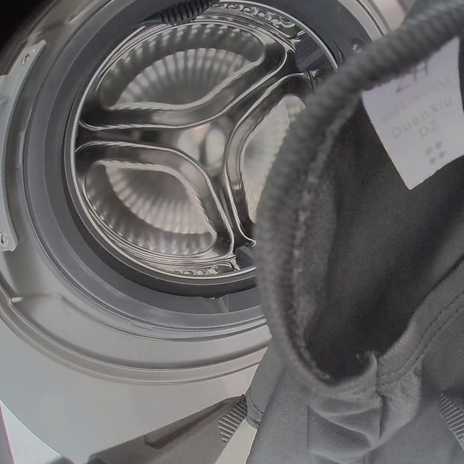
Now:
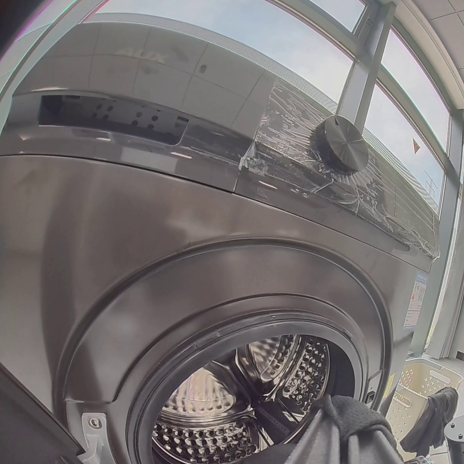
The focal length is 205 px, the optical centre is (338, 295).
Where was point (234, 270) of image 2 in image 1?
out of view
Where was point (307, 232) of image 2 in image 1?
out of view
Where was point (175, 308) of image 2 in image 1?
out of view
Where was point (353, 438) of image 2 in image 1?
moved
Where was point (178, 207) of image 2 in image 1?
out of view
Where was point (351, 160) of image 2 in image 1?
out of view
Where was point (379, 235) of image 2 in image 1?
out of view
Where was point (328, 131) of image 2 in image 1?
out of view
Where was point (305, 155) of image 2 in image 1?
out of view
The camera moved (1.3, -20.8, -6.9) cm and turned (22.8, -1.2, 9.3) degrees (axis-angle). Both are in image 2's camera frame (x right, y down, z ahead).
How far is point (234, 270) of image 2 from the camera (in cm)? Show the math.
In image 1: out of view, so can't triangulate
Depth by eye ≈ 15.1 cm
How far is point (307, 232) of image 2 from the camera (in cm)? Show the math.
In image 1: out of view, so can't triangulate
Depth by eye ≈ 17.6 cm
